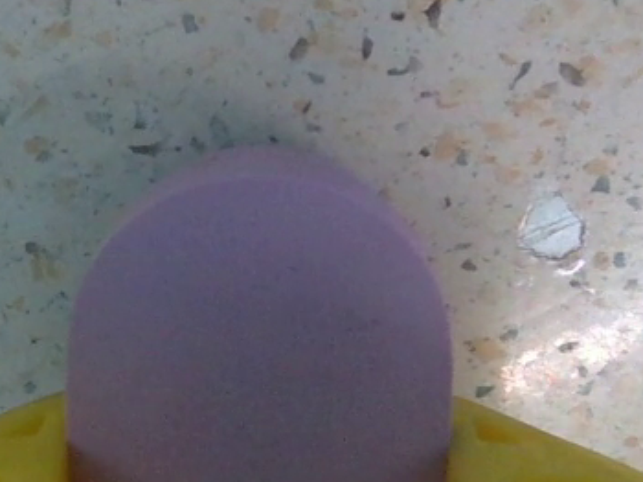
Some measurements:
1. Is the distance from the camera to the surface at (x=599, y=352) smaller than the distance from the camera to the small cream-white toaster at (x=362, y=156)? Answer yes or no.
not in this picture
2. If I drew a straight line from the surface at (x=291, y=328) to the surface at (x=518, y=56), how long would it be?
45 millimetres
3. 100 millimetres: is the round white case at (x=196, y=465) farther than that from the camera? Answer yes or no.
round white case not visible
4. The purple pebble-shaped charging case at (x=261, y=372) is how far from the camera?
71 millimetres
